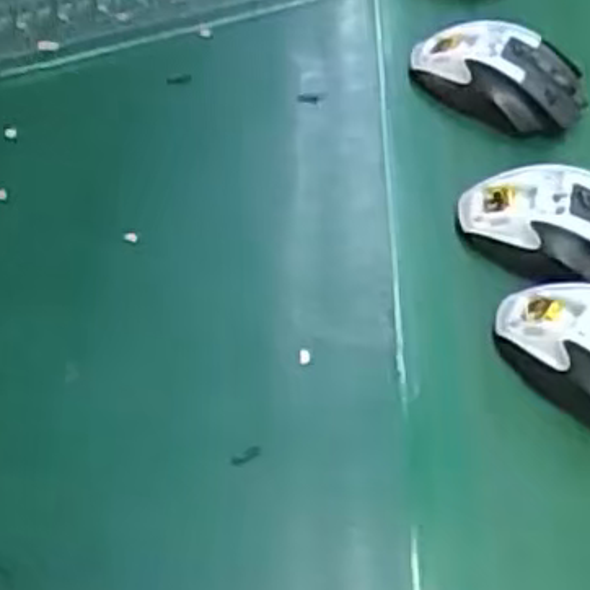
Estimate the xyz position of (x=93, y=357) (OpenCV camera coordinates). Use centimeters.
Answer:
(-10.2, 3.2, 51.5)

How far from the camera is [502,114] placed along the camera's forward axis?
682 mm

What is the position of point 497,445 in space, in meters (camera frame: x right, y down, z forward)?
(0.109, 0.081, 0.562)

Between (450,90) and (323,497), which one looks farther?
(450,90)

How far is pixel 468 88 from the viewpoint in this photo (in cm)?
68.3

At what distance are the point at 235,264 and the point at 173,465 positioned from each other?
12.8 centimetres

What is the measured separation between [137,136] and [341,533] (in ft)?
0.90

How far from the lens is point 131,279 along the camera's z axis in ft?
1.81

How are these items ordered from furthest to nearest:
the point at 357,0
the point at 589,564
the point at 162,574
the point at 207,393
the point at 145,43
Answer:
the point at 589,564, the point at 357,0, the point at 145,43, the point at 207,393, the point at 162,574

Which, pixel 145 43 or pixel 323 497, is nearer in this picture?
pixel 323 497

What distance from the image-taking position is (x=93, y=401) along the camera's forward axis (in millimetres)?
500

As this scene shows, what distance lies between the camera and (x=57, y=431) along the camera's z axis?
1.600 feet

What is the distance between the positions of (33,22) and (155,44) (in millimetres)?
85

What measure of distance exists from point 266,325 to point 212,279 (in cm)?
4.0

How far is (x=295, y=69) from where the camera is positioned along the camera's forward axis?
0.67 meters

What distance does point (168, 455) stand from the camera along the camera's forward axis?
49.2cm

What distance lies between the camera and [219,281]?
558 millimetres

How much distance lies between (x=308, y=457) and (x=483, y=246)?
0.18 m

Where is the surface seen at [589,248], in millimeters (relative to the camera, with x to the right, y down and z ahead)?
(167, -27, 589)

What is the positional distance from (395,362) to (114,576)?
18.2 cm

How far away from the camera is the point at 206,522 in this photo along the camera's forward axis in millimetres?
480

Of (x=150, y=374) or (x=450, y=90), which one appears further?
(x=450, y=90)

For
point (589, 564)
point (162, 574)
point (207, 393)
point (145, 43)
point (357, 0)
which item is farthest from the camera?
point (589, 564)
